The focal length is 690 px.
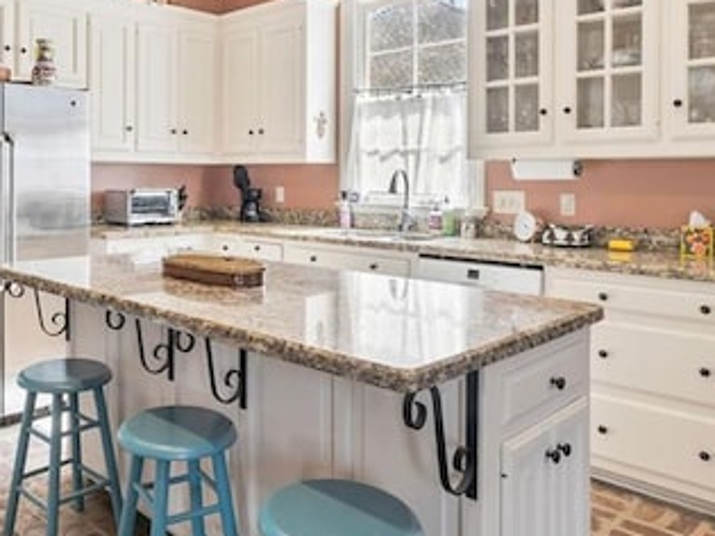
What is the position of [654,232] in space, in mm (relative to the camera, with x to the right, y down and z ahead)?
(1307, -186, 3520)

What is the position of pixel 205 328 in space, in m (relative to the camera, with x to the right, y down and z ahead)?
(-0.35, 0.14, 1.59)

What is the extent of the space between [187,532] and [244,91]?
320 cm

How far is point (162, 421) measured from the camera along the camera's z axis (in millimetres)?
1942

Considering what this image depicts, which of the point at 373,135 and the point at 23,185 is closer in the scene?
the point at 23,185

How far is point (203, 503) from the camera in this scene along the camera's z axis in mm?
2207

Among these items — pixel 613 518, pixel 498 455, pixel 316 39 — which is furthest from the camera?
pixel 316 39

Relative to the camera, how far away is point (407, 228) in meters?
4.29

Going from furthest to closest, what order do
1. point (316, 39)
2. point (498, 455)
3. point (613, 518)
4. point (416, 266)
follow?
point (316, 39), point (416, 266), point (613, 518), point (498, 455)

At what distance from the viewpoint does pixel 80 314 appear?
2.61 m

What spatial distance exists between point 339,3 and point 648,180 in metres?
2.16

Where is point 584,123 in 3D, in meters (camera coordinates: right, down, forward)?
(1.00, -0.68, 3.40)

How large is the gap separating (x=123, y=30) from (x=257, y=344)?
3.42 m

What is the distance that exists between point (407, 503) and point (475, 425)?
0.92 feet

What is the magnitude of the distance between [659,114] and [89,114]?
114 inches

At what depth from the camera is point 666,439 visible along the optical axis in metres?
3.06

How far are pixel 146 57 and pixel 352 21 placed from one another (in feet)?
4.55

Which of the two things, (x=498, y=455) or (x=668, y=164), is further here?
(x=668, y=164)

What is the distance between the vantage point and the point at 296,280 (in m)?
2.27

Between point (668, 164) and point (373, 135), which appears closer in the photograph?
point (668, 164)

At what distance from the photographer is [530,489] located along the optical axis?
181 cm

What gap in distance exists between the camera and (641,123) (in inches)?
128

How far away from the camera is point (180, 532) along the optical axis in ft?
7.78
